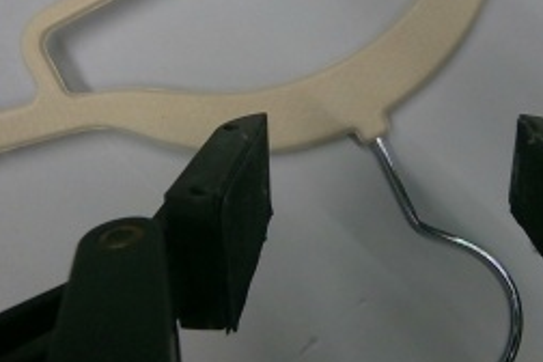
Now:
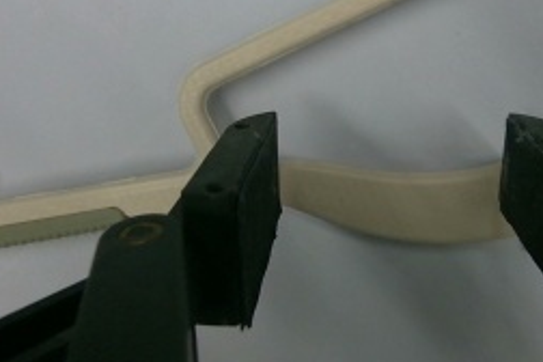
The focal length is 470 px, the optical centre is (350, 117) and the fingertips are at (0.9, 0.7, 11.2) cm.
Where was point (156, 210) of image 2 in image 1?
out of view
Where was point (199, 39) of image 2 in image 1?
out of view
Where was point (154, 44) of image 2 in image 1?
out of view
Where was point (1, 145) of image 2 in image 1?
out of view
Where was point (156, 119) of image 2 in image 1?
out of view
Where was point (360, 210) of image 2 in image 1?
[179, 129]
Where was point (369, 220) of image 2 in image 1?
[187, 138]
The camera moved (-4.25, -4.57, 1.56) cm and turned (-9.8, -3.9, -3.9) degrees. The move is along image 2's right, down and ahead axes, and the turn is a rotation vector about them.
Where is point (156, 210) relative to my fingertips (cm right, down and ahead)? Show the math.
Match in image 1: out of view, so can't triangulate
Estimated depth ~ 11.6 cm
Right of the camera = (x - centre x) * depth / focal length = (156 - 350) * 11.6 / 470 = -4.8 cm
Down from the camera = (y - centre y) * depth / focal length = (210 - 117) * 11.6 / 470 = 2.3 cm
Offset = (right, down, depth) - fingertips = (-4.8, 2.3, 11.6) - (0.9, 0.7, 11.2) = (-5.7, 1.6, 0.4) cm
Between the fingers? no
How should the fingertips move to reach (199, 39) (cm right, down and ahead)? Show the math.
Match in image 1: out of view, so can't triangulate
Estimated depth ~ 11.9 cm
Right of the camera = (x - centre x) * depth / focal length = (199 - 350) * 11.9 / 470 = -3.8 cm
Down from the camera = (y - centre y) * depth / focal length = (39 - 117) * 11.9 / 470 = -2.0 cm
Offset = (right, down, depth) - fingertips = (-3.8, -2.0, 11.9) - (0.9, 0.7, 11.2) = (-4.7, -2.7, 0.7) cm
Between the fingers? no
